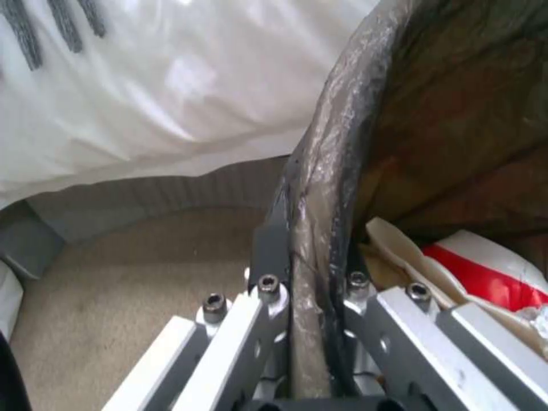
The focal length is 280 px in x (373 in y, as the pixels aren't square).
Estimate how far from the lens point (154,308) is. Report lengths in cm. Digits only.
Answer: 59.3
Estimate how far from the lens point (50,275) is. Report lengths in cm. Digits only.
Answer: 67.0
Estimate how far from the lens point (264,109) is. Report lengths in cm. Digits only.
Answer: 34.7
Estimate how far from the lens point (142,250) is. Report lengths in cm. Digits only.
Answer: 67.9
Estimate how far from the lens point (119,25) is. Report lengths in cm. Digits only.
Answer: 30.9
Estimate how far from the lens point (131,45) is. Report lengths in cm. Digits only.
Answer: 31.9
